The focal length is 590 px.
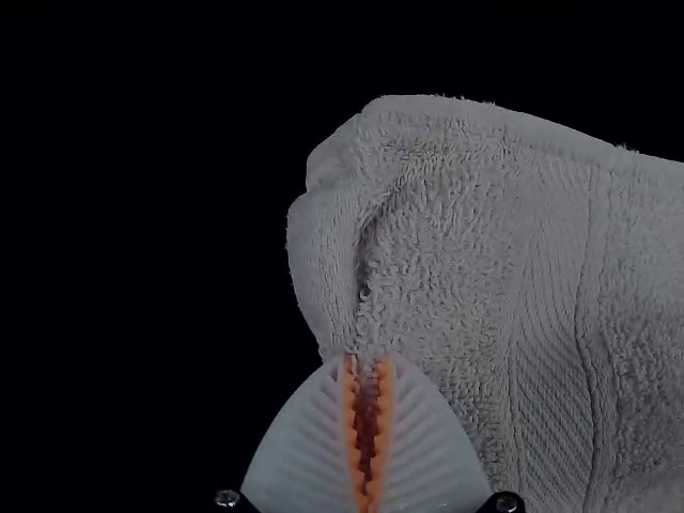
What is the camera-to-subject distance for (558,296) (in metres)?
0.16

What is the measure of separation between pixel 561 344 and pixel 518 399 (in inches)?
0.76

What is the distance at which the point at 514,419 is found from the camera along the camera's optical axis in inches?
5.98

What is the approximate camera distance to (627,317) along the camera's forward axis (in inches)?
6.14

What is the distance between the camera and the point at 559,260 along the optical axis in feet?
0.52

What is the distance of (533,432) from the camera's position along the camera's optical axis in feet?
0.50

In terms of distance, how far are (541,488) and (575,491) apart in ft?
0.04

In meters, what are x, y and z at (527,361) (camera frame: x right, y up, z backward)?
(0.042, -0.026, -0.155)

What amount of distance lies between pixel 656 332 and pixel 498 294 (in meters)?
0.05

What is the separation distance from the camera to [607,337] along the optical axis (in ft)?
0.51

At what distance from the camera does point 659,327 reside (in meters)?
0.15

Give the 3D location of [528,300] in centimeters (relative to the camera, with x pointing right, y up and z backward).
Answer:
(4.3, -0.9, -15.7)

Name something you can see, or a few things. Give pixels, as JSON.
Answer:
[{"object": "towel", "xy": [460, 236]}]

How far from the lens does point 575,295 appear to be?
0.16m
